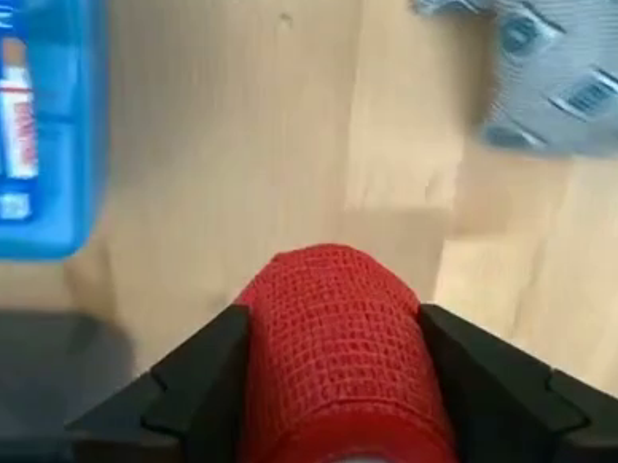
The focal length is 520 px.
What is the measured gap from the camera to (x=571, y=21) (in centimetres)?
14.6

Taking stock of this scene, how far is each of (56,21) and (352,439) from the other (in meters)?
0.12

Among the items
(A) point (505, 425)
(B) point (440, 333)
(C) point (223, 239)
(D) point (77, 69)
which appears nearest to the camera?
(A) point (505, 425)

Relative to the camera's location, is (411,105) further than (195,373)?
Yes

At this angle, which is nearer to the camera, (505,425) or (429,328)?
(505,425)

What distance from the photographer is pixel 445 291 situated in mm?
229

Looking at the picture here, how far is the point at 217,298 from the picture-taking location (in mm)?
211

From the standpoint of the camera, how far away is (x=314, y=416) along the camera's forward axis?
0.07 m

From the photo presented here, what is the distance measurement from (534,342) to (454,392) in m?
0.19

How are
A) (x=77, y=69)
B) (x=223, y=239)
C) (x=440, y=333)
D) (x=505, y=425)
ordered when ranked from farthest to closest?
(x=223, y=239) > (x=77, y=69) > (x=440, y=333) > (x=505, y=425)

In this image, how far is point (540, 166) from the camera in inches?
8.15

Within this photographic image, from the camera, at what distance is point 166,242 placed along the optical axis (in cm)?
19.6

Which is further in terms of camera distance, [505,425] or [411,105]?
[411,105]

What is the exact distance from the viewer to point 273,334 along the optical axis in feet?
0.30

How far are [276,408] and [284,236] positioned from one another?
0.13 metres

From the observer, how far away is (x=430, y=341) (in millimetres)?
94

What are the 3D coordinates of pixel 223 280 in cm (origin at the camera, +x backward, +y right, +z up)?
(-20.8, -3.5, -2.0)

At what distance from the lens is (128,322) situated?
210 mm

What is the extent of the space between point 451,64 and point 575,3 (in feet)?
0.15

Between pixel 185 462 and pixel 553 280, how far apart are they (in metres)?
0.21

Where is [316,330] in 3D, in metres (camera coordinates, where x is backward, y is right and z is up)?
(-0.088, 0.001, -0.017)

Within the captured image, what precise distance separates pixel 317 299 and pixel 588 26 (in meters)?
0.12

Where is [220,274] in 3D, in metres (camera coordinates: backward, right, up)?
(-0.206, -0.036, -0.017)
